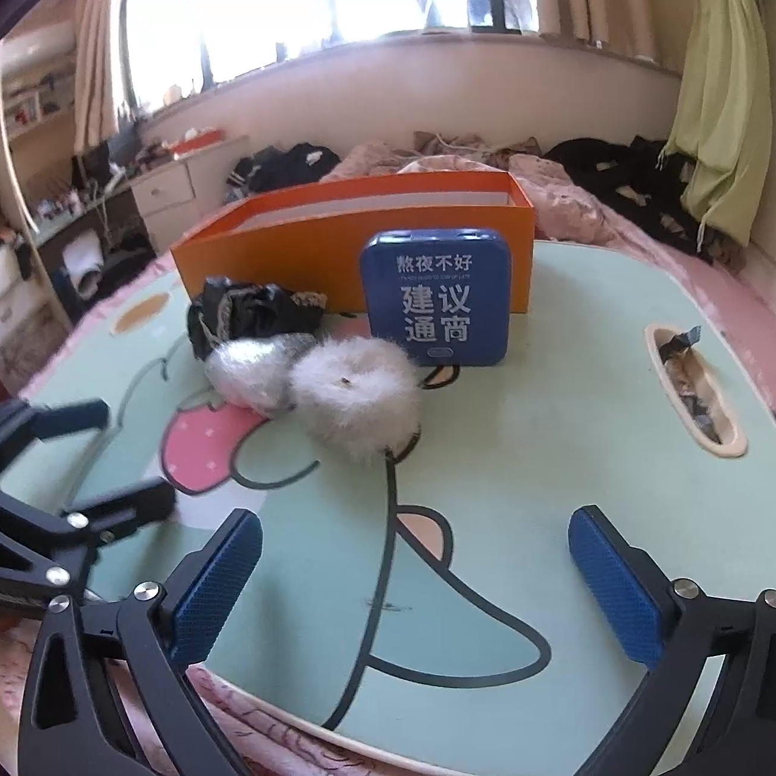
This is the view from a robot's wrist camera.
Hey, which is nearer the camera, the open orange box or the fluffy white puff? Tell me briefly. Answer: It looks like the fluffy white puff is nearer.
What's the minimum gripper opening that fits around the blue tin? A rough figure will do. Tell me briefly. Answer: 3 in wide.
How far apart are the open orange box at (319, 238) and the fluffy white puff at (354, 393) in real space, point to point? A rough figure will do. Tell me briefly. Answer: Just about 5 in.
